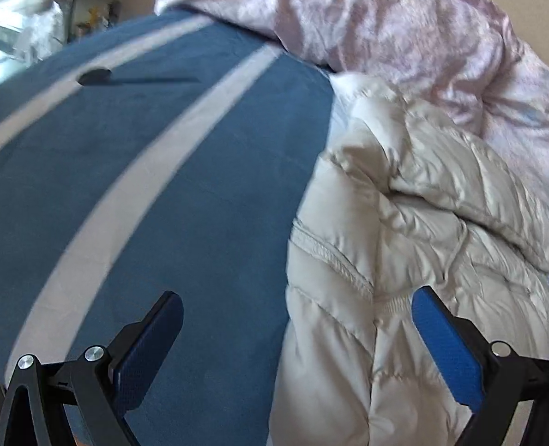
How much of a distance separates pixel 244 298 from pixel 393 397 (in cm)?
9.2

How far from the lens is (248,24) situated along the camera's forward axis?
37.0 cm

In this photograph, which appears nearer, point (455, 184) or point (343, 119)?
point (455, 184)

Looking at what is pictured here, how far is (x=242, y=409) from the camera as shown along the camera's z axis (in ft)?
0.380

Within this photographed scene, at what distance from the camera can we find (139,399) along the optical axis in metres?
0.067

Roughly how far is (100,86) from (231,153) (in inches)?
5.56

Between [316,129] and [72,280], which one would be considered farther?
[316,129]

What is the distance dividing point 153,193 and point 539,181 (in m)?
0.710

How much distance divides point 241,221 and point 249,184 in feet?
0.111

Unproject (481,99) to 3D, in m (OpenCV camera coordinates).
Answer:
(0.408, -0.246, 0.416)

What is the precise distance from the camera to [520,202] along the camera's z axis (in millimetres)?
247

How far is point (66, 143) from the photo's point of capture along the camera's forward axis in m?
0.155

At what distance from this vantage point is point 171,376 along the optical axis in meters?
0.113

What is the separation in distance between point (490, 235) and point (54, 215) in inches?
14.21

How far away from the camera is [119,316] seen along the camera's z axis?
119 mm

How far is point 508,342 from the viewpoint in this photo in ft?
0.452

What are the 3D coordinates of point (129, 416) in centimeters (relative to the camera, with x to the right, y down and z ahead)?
(-6.7, 8.7, 9.4)

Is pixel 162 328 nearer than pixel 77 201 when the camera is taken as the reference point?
Yes

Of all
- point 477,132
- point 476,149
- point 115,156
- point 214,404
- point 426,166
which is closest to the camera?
point 214,404

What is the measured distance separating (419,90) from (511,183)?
9.04 inches

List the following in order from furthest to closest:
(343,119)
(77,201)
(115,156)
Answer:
(343,119) > (115,156) > (77,201)

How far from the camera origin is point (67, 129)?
0.161 metres

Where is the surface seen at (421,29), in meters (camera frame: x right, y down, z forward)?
(0.234, -0.317, 0.340)
